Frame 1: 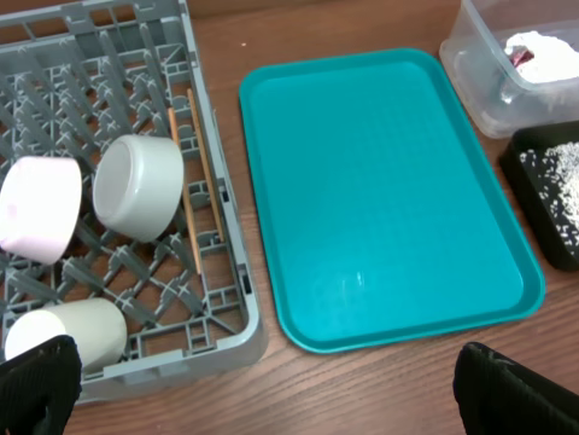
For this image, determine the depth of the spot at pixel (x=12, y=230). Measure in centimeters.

36.7 centimetres

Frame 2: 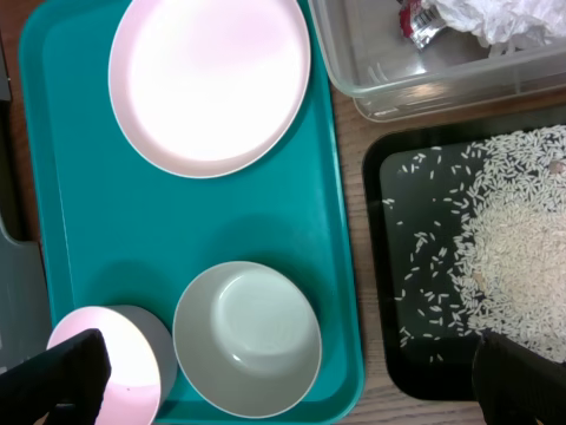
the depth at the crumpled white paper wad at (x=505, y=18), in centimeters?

22.7 centimetres

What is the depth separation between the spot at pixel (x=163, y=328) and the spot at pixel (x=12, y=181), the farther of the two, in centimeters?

6.3 centimetres

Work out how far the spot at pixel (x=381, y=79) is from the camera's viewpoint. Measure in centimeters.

29.8 centimetres

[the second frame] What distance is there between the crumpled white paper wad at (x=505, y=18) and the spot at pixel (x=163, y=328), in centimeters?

35.1 centimetres

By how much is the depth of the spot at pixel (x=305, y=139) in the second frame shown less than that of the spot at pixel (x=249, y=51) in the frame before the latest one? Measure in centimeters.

30.1 centimetres

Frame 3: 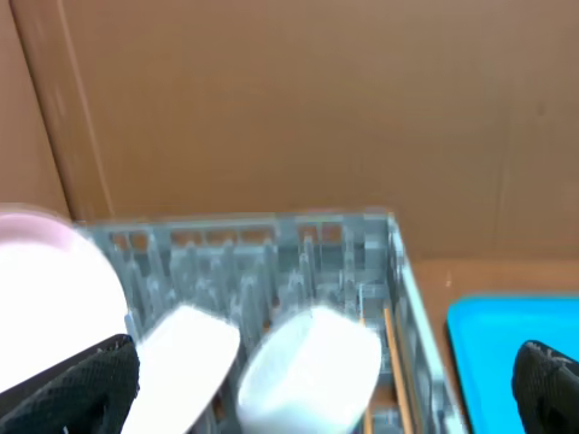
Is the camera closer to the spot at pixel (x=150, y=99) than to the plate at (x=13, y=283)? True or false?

false

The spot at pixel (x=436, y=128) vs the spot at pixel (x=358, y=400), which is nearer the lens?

the spot at pixel (x=358, y=400)

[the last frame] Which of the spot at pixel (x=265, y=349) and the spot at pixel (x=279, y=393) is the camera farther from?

the spot at pixel (x=265, y=349)

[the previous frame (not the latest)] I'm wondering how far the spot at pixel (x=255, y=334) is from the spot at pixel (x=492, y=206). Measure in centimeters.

21.7 centimetres

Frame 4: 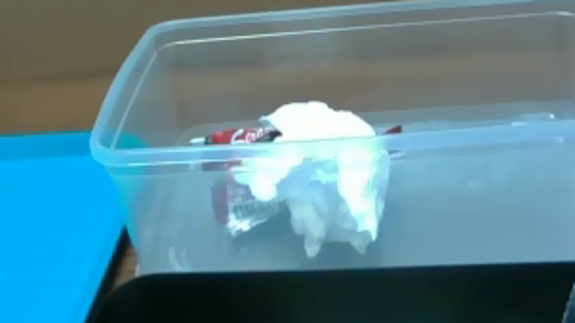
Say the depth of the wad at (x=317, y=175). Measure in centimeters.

29.9 centimetres

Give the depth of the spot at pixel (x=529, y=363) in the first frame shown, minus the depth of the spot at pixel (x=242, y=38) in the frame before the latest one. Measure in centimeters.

-14.1 centimetres

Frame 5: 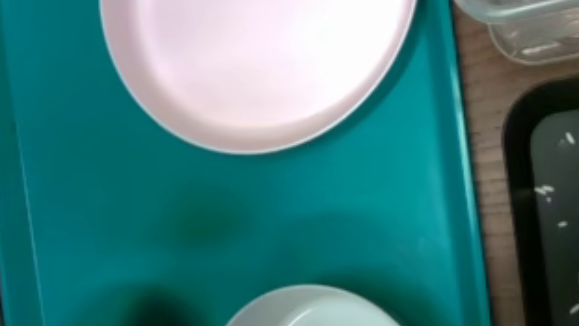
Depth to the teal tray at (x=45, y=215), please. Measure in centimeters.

41.6 centimetres

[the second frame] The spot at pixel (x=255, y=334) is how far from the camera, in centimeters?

33.3 centimetres

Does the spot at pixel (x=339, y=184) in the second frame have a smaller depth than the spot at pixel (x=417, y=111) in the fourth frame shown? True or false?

true

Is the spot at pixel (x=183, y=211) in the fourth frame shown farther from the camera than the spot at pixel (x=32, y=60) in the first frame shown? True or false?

false

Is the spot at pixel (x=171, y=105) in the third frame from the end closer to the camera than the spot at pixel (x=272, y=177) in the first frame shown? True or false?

false

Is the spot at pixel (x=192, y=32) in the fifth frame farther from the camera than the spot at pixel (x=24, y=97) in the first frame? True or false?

false

